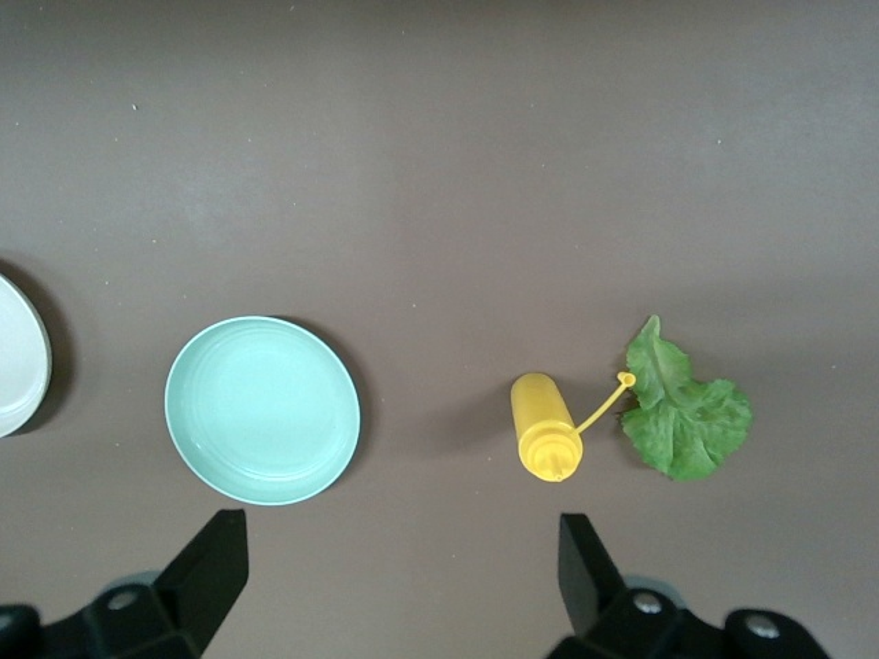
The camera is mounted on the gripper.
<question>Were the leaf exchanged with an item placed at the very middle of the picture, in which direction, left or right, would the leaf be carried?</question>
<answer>left</answer>
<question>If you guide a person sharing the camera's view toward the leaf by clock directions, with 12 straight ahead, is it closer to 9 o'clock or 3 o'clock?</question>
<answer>3 o'clock</answer>
